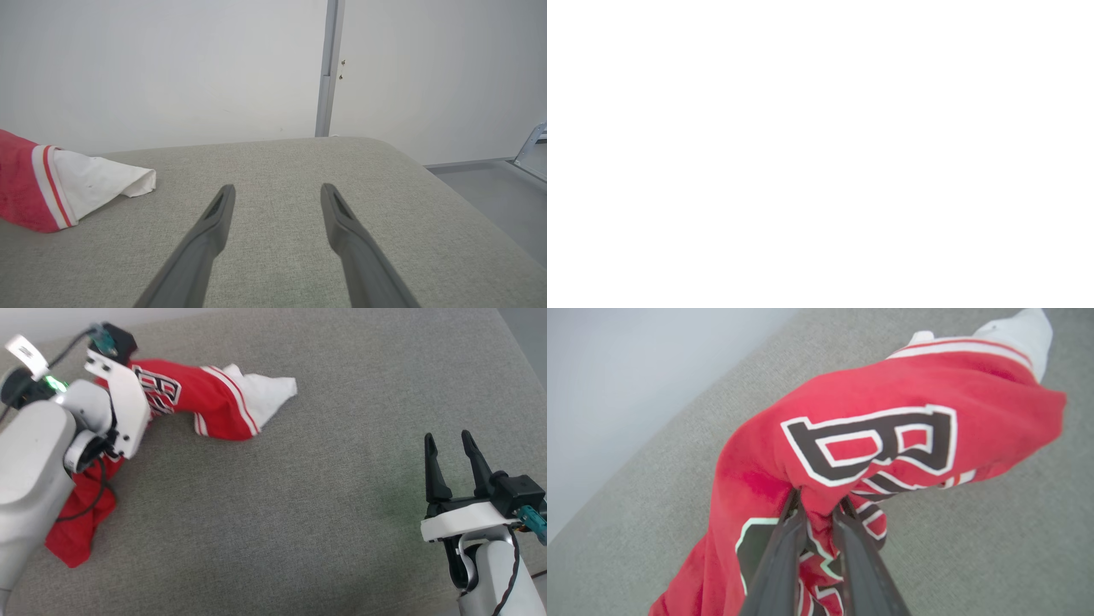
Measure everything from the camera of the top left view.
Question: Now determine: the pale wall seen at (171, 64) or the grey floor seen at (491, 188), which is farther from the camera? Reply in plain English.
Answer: Given the pale wall seen at (171, 64) and the grey floor seen at (491, 188), the farther one from the lens is the grey floor.

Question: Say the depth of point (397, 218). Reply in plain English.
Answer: The z-distance from the camera to point (397, 218) is 0.244 metres.

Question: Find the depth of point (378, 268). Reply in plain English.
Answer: The range from the camera to point (378, 268) is 0.062 metres.

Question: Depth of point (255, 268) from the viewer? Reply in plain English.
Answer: The depth of point (255, 268) is 0.188 metres.

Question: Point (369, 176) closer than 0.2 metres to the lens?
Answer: no

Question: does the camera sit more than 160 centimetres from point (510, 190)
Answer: no

